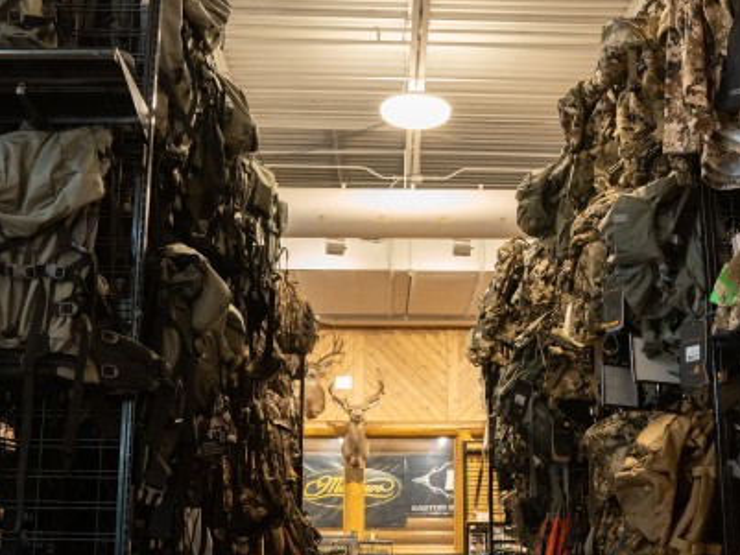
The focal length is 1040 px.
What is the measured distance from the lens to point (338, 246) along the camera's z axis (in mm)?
10533

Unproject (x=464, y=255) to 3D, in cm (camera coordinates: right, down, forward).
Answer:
(96, -22, 1055)

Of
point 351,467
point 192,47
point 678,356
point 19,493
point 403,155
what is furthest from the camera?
point 351,467

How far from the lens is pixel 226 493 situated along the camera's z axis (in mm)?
5479

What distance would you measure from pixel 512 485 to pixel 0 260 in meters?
5.19

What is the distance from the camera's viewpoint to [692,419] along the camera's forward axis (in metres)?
3.55

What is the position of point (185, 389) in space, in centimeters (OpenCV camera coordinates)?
(-65, 40, 369)

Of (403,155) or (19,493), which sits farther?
(403,155)

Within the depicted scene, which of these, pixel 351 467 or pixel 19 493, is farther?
pixel 351 467

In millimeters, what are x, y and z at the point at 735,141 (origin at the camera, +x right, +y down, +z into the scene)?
(1072, -400, 3020)

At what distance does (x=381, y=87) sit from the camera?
8.47m

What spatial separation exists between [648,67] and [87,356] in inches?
97.1

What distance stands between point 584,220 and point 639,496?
4.86 feet

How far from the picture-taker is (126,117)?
3.35 metres

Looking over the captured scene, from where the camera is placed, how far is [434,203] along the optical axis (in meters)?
8.93

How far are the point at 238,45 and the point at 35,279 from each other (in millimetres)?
5165

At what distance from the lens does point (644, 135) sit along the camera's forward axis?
4.08m

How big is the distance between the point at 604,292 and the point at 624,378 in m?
0.44

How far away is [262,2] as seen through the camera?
7204 mm

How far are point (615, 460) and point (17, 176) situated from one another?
227 centimetres

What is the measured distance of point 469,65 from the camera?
8.08 meters

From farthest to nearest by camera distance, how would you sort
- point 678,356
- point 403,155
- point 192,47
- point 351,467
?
point 351,467 > point 403,155 > point 192,47 > point 678,356

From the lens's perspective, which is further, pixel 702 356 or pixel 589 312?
pixel 589 312
